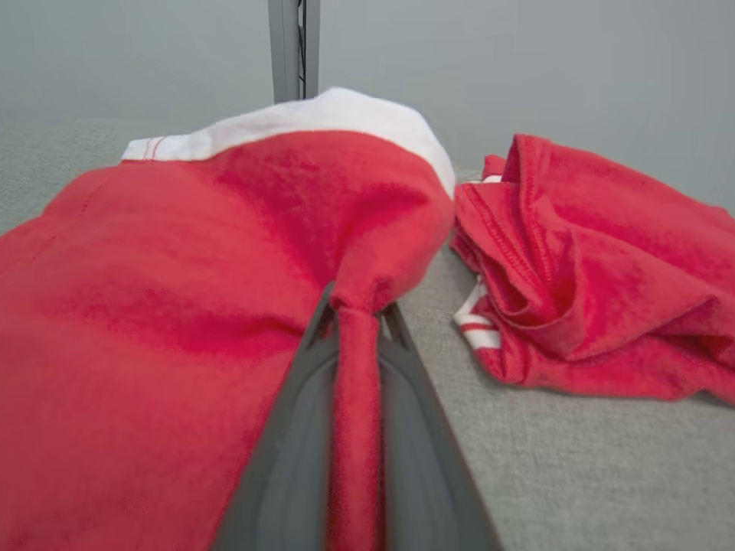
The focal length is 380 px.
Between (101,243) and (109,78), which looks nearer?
(101,243)

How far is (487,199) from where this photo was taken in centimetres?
19.7

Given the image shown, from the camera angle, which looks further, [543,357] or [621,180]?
[621,180]

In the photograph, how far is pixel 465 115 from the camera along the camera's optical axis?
20.74 inches

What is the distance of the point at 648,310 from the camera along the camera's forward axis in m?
0.144

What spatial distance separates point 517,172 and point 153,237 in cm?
18.0

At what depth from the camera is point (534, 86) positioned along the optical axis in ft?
1.612

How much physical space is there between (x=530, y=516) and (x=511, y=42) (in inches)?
20.30

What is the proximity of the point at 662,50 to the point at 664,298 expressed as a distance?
0.478 m

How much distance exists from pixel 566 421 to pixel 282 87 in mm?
545

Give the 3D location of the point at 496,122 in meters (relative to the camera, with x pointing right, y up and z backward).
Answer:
(0.183, 0.218, -0.530)

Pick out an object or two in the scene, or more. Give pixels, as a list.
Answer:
- garment [141,306]

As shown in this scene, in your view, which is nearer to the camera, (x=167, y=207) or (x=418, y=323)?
(x=167, y=207)

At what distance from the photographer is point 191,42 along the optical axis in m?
0.498

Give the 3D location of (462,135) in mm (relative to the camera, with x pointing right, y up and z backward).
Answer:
(140, 206, -549)

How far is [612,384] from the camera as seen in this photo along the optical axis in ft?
0.492

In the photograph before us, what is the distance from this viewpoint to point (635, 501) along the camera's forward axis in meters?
0.125

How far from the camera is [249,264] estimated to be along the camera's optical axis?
125 millimetres
